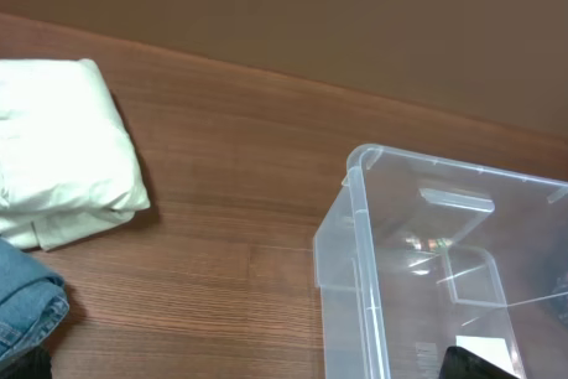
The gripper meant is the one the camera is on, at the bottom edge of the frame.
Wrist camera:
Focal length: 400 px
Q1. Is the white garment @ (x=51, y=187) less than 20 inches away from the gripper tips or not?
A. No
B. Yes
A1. B

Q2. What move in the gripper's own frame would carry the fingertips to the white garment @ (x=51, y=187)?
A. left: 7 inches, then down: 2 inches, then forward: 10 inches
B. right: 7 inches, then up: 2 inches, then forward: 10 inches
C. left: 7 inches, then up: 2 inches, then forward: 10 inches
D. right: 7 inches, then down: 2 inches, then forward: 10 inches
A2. A

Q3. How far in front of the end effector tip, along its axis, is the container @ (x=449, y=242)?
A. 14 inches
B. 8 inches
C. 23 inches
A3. A

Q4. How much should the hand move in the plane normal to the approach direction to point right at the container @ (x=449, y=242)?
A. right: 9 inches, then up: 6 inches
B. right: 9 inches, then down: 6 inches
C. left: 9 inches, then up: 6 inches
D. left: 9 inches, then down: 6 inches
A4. B

